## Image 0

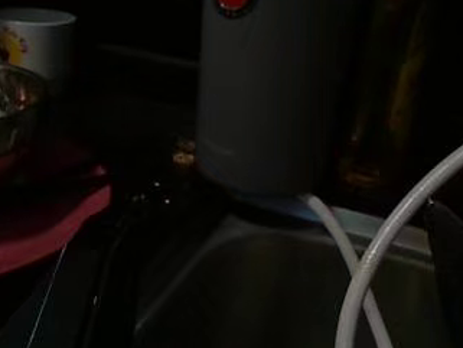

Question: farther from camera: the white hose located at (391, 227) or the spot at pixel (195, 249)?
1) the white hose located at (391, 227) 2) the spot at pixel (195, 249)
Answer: 2)

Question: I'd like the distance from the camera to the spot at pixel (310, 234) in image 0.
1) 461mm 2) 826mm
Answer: 1)

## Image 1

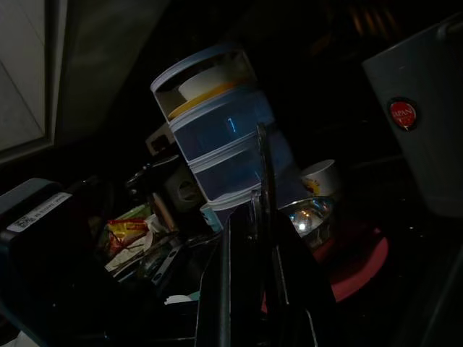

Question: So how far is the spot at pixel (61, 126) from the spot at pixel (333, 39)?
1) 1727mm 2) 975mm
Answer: 2)

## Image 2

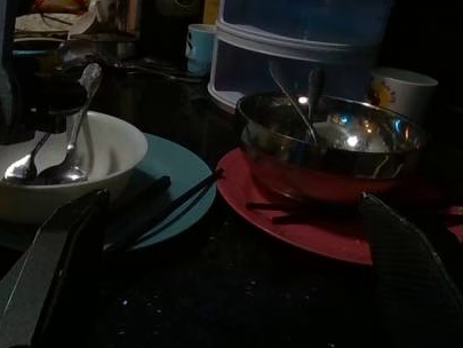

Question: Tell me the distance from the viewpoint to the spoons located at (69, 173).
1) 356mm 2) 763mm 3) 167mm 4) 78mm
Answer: 1)

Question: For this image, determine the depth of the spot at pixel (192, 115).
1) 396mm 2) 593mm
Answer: 2)

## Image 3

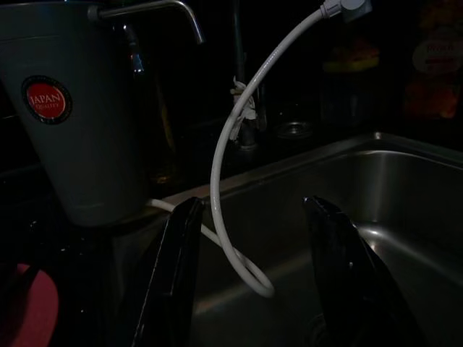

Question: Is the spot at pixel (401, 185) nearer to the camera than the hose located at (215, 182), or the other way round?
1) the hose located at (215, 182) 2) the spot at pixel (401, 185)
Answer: 1)

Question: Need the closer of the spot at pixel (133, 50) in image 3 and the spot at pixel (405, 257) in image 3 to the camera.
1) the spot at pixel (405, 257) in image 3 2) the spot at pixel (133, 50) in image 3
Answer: 2)

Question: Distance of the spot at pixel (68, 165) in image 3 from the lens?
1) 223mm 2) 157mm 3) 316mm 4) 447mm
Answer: 3)

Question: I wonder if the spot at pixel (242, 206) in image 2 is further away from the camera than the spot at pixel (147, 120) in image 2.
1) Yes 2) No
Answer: 2)

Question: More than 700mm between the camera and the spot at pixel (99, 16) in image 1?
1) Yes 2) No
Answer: 2)

